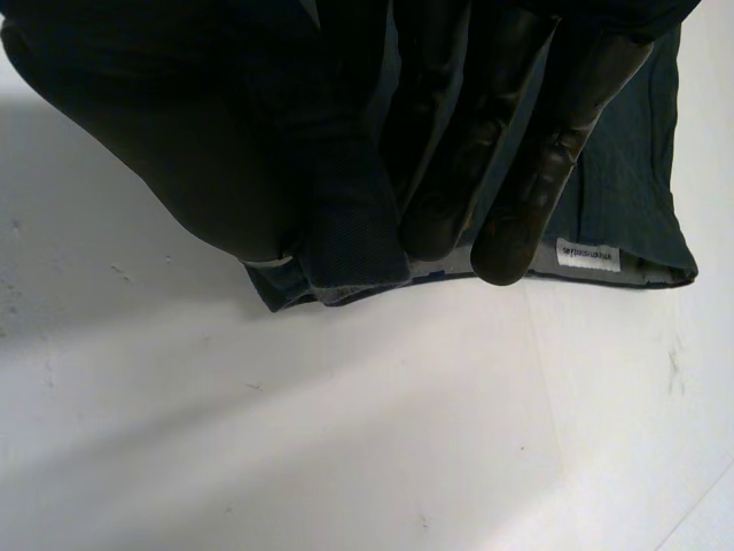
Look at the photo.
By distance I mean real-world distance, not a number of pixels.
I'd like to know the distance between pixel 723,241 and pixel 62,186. about 52.4 cm
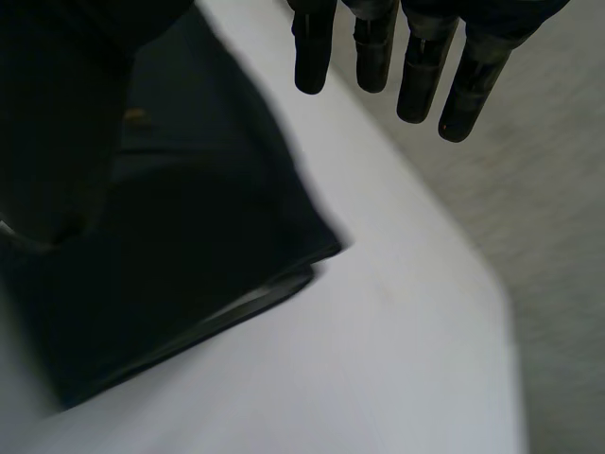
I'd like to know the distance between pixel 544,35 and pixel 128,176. about 62.2 cm
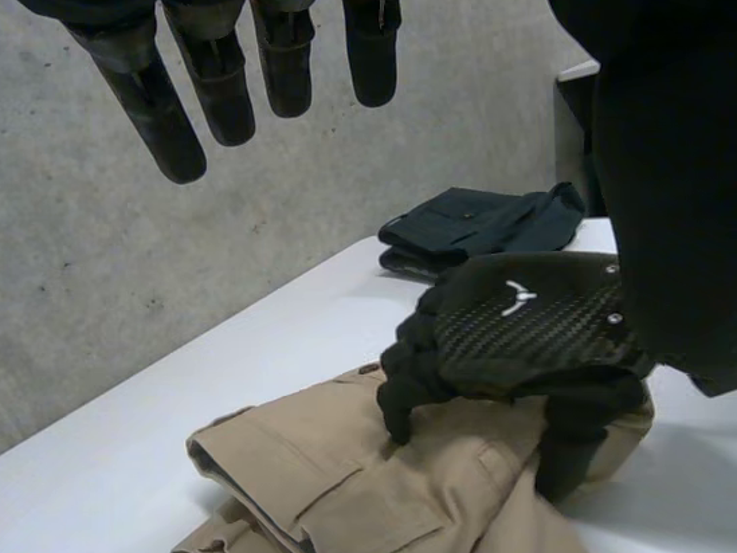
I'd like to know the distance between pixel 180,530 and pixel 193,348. about 38.9 cm
